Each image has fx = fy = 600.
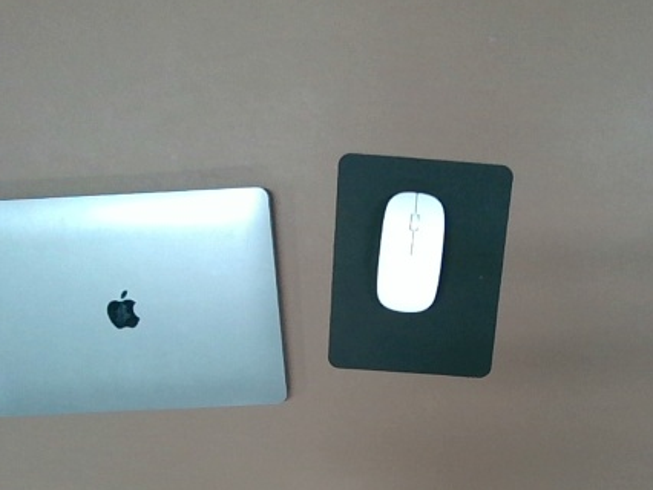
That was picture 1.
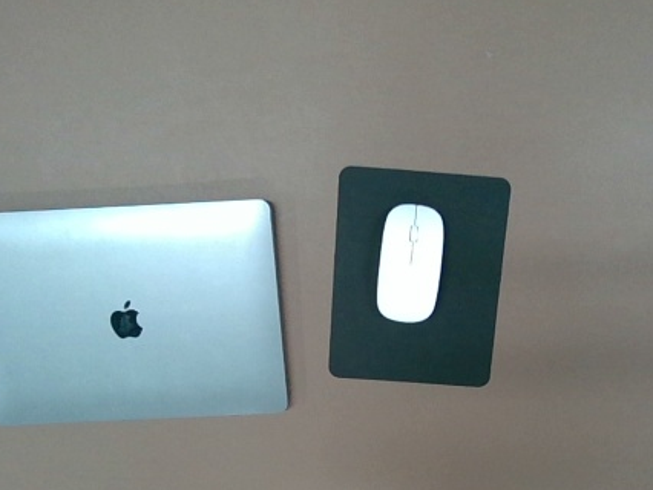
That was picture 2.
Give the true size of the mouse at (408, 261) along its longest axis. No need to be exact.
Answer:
I'd say 11 cm.
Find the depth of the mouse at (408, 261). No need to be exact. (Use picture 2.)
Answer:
I'd estimate 56 cm.
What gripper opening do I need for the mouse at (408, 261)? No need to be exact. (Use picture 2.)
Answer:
roughly 6 cm
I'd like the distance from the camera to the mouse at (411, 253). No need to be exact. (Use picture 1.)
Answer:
About 55 cm from the camera.
